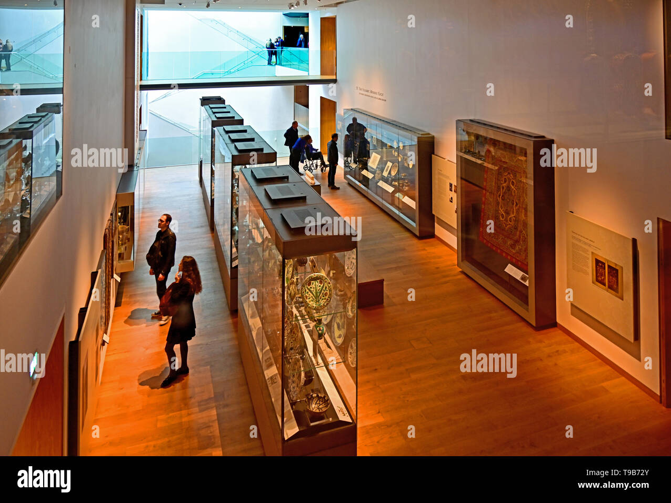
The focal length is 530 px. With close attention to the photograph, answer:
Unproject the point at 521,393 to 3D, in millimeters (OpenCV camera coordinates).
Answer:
(2147, 1646, 6107)

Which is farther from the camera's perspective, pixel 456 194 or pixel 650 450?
pixel 456 194

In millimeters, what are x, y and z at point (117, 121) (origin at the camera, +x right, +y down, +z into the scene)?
(-3653, -2178, 8804)

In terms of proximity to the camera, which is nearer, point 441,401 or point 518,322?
point 441,401

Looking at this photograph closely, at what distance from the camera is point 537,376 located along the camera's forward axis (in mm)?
6457

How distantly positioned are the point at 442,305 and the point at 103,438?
16.9 feet

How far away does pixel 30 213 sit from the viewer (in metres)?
2.88

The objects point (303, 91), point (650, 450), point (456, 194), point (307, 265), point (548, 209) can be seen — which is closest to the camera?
point (307, 265)

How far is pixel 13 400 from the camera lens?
2653mm

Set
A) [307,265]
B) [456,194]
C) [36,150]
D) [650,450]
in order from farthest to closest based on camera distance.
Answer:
[456,194] → [650,450] → [307,265] → [36,150]

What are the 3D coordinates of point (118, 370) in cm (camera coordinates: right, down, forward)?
(-269, 147, 651)

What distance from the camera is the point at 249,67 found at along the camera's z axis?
1896cm

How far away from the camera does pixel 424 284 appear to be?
29.9 ft

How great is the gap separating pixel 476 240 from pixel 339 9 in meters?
11.1

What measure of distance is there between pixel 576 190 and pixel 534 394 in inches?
109

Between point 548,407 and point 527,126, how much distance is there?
414 cm

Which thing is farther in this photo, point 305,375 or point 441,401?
point 441,401

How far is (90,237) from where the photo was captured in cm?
550

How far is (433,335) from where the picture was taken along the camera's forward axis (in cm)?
744

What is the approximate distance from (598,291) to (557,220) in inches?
48.6

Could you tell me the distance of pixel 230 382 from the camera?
20.7 ft

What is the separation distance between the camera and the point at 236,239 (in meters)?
7.84

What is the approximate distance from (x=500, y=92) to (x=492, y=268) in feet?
9.29
